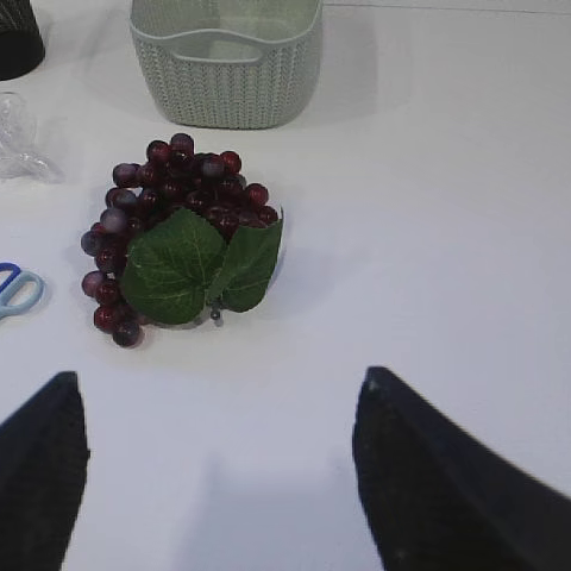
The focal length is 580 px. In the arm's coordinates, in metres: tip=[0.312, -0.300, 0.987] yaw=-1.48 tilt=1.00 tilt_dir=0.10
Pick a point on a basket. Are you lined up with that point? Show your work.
Basket: pixel (226, 61)
Where the gripper would land if it went straight down: (220, 542)
Error right in the image ≈ 0.011 m
Error up in the image ≈ 0.327 m
Image right, in the arm's axes = (cos(yaw), sin(yaw)) = (cos(-1.48), sin(-1.48)) = (0.091, -0.996)
Image up, in the arm's axes = (-sin(yaw), cos(yaw)) = (0.996, 0.091)
Move = error right × image right + error up × image up = 0.011 × (0.091, -0.996) + 0.327 × (0.996, 0.091) = (0.327, 0.019) m
Target = tip + move = (0.312, -0.300) + (0.327, 0.019) = (0.639, -0.281) m
Length of the move = √(0.327² + 0.019²) = 0.328 m
Lined up (within 0.02 m)? 0.328 ≥ 0.02, so no
